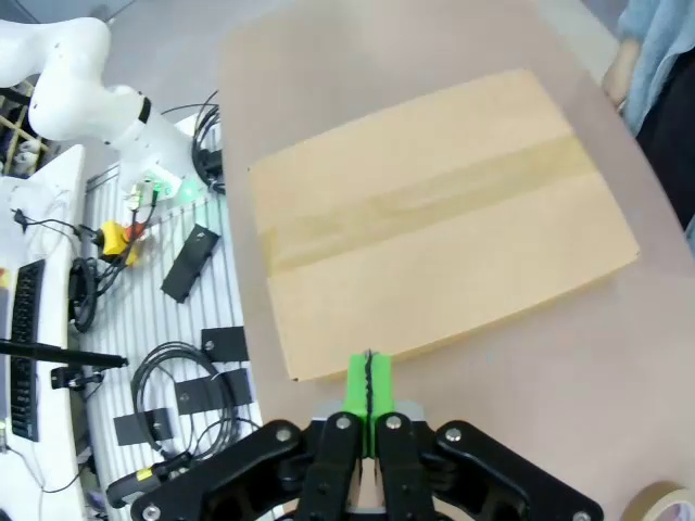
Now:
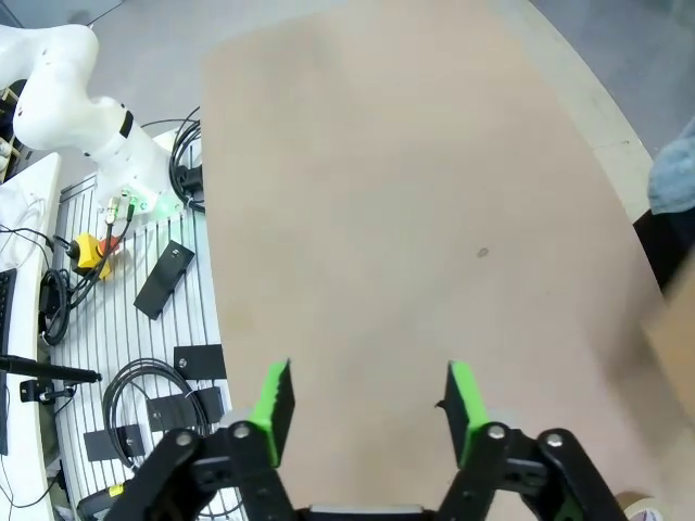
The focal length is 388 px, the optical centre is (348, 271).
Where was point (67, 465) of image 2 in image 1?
[98, 449]
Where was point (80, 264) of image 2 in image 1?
[106, 251]
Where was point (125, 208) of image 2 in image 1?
[149, 194]
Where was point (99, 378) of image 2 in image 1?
[126, 363]
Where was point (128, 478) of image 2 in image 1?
[157, 461]
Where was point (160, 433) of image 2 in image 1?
[187, 416]
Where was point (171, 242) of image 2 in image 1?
[196, 226]
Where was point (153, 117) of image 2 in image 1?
[174, 103]
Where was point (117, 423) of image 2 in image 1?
[146, 407]
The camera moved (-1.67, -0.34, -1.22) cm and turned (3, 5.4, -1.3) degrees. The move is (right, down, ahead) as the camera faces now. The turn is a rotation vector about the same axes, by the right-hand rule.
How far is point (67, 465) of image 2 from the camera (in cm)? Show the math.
In image 1: (98, 449)
Lens distortion: too large to triangulate
Depth ≈ 59.1 cm
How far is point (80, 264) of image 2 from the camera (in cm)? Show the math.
In image 1: (106, 251)
Lens distortion: too large to triangulate
Depth ≈ 64.4 cm
